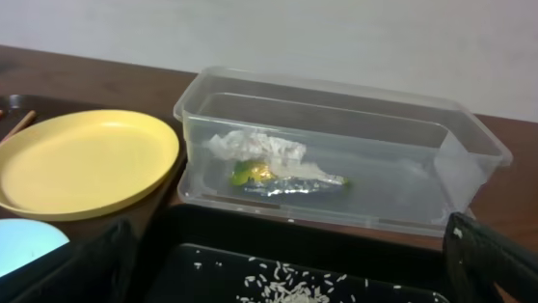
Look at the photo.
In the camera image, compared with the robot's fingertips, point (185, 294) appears lower.
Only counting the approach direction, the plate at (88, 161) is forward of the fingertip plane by 231 millimetres.
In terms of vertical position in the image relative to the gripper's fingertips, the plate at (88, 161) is further up.
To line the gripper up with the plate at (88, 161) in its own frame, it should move 223 millimetres to the left and 110 millimetres down.
